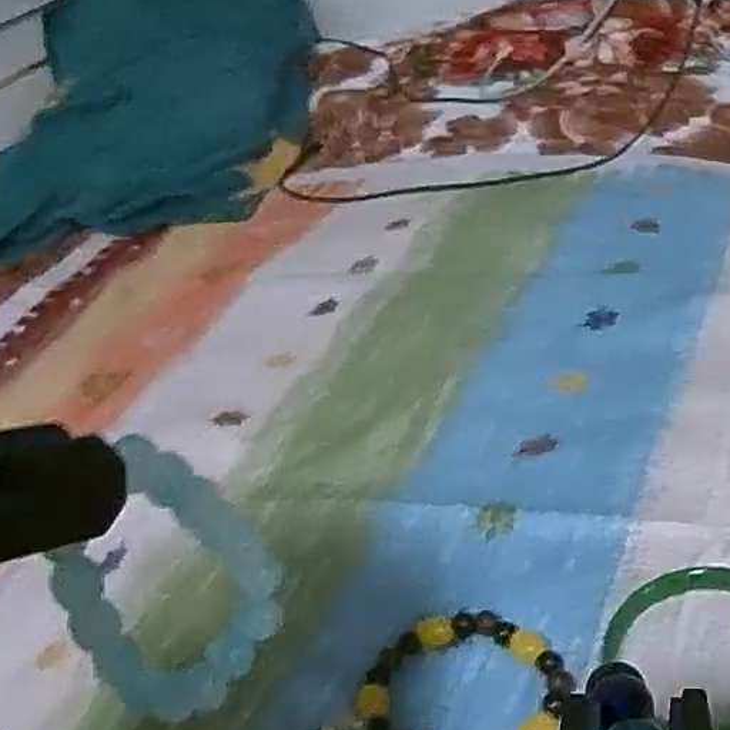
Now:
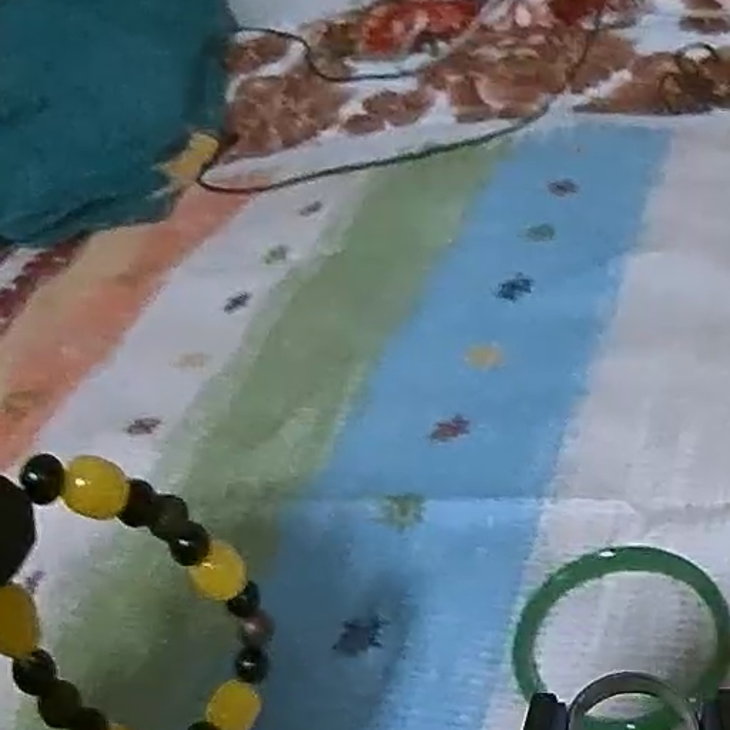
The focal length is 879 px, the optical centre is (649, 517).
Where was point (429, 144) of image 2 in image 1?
[514, 172]
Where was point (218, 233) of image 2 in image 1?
[303, 239]
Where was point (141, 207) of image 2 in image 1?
[222, 206]
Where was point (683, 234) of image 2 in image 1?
out of view
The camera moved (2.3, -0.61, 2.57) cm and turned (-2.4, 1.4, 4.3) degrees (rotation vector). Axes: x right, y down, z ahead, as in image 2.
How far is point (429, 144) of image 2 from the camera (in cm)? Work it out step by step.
Match in image 1: (514, 172)
Lens distortion: too large to triangulate
Depth by eye ≈ 63.3 cm
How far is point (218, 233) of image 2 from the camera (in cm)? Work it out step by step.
Match in image 1: (303, 239)
Lens distortion: too large to triangulate
Depth by eye ≈ 58.2 cm
